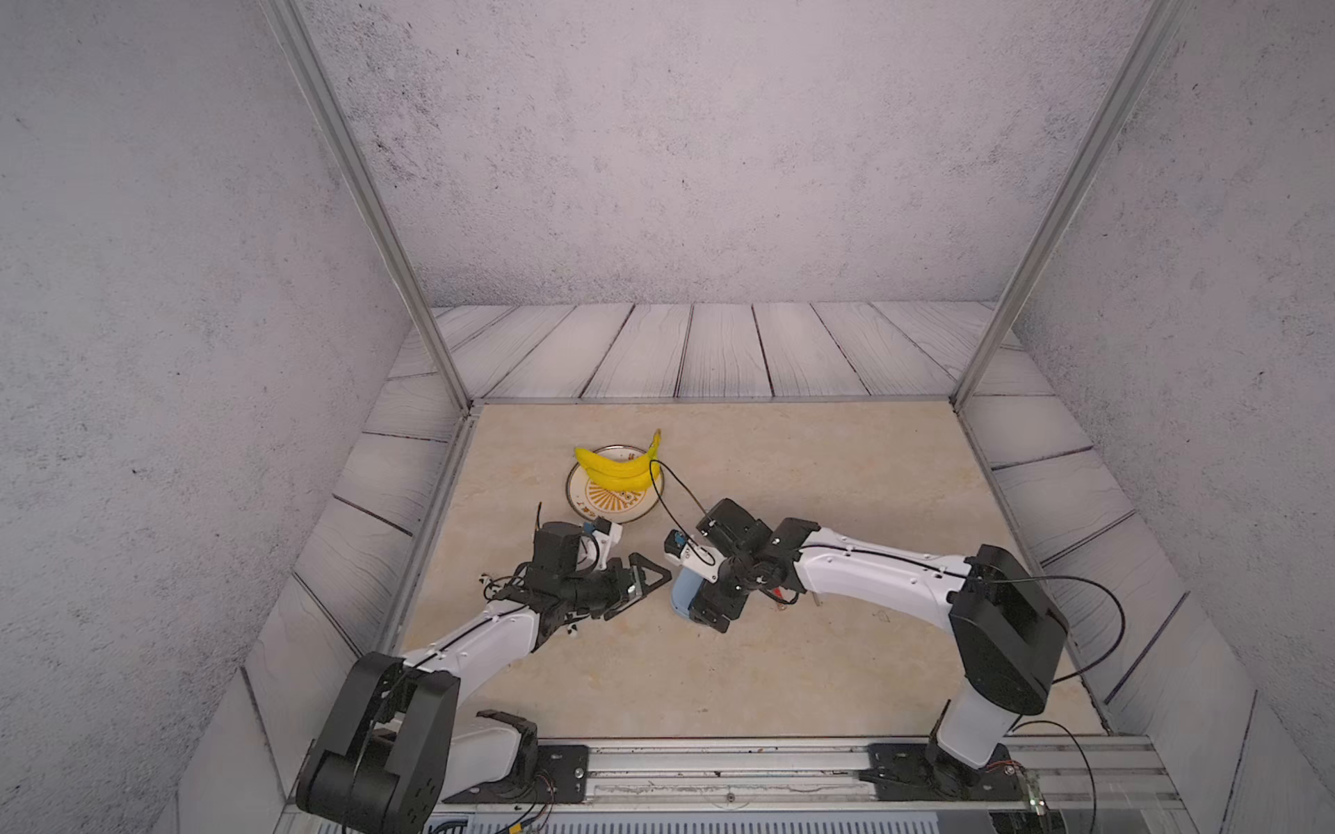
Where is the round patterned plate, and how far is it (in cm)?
(592, 498), 105.5 cm
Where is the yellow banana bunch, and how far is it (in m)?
(633, 475), 1.041 m
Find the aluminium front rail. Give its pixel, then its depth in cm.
(687, 777), 75.6 cm
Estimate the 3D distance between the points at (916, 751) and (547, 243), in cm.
103.3
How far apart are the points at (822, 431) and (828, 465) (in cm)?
9.9
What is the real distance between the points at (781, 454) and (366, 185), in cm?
91.0
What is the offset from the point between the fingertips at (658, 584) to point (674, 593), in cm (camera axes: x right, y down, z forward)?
2.7, 1.2, -0.5
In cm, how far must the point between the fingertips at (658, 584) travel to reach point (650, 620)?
9.0
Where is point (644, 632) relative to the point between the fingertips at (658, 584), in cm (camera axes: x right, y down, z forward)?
-2.5, 8.8, 3.2
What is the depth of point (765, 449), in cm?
115.2
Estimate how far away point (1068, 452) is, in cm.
93.3
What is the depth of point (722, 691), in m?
0.825
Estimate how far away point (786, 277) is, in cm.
103.8
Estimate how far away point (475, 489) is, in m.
1.087
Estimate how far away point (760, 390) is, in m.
1.250
